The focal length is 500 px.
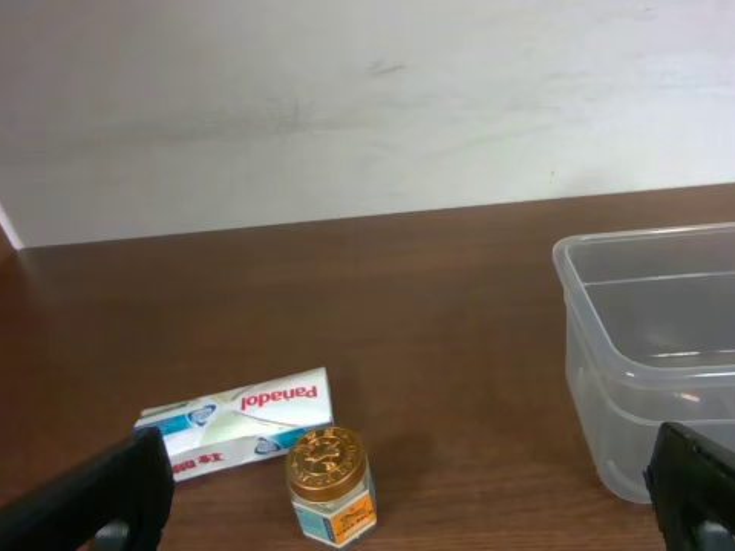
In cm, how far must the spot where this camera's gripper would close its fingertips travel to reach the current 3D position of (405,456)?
22.1

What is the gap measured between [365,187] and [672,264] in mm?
397

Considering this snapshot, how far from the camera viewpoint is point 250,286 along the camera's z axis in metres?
0.522

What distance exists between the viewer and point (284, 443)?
0.305 m

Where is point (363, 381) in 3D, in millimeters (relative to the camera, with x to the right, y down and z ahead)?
(-2, 78, 366)

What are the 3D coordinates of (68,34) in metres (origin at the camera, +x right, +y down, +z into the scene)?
(-0.324, -0.263, 0.572)

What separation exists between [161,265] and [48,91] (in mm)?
238

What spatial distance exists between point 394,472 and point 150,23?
1.738 feet

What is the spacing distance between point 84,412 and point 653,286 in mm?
411

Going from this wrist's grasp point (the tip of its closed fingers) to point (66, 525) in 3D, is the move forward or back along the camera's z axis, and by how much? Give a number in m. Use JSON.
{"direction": "back", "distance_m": 0.023}

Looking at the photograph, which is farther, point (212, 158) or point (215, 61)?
point (212, 158)

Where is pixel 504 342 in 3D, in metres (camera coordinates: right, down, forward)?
(0.107, 0.052, 0.379)

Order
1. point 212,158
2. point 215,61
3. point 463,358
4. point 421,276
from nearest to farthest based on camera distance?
point 463,358 < point 421,276 < point 215,61 < point 212,158

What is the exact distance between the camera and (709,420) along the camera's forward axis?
19.5 cm

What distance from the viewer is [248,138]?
60.5 centimetres

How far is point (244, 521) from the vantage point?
0.282m

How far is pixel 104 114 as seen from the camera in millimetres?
610

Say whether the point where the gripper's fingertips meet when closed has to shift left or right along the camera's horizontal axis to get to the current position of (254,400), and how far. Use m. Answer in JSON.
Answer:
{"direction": "left", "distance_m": 0.078}

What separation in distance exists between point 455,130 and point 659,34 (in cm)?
23.9

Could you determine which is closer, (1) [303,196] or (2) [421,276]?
(2) [421,276]

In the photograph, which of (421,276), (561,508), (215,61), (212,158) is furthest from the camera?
(212,158)

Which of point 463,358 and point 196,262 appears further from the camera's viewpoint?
point 196,262

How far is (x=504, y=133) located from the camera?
0.570 metres

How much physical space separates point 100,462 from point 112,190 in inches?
25.76

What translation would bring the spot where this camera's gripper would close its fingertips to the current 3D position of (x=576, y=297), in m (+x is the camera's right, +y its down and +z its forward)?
(0.102, -0.022, 0.158)

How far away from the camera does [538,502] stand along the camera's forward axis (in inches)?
10.15

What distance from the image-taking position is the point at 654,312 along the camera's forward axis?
30.3 cm
